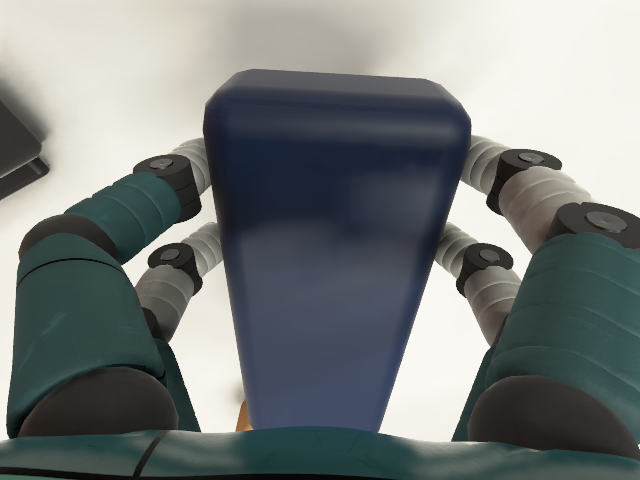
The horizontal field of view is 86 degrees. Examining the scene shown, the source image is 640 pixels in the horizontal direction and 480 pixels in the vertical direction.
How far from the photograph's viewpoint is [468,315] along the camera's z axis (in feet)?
0.965

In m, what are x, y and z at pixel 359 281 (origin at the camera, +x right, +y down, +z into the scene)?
(0.015, 0.016, 0.131)

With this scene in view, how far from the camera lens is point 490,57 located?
0.589 feet

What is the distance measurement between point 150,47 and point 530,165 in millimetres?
191

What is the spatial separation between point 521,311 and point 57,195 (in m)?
0.285

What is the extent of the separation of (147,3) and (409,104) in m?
0.155

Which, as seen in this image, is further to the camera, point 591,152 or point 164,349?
point 591,152

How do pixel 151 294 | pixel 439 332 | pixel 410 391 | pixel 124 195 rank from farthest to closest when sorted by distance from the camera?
pixel 410 391 > pixel 439 332 > pixel 151 294 > pixel 124 195

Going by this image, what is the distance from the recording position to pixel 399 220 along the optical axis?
4.49 inches

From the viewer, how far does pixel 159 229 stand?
3.69 inches

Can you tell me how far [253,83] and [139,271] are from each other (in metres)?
0.227

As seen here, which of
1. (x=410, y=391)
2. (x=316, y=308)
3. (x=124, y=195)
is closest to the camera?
(x=124, y=195)

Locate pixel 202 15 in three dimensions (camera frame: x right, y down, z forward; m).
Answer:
(-0.059, -0.114, 0.173)

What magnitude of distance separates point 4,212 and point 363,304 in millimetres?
273

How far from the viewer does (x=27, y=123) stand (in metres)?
0.209

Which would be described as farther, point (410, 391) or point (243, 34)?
point (410, 391)

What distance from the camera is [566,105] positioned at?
0.192 metres

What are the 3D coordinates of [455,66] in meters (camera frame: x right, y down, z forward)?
(0.072, -0.093, 0.183)

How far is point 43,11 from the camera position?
0.572 feet

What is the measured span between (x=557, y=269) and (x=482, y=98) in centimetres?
16.1

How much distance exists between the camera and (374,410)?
0.621ft

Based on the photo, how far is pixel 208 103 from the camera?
102 millimetres
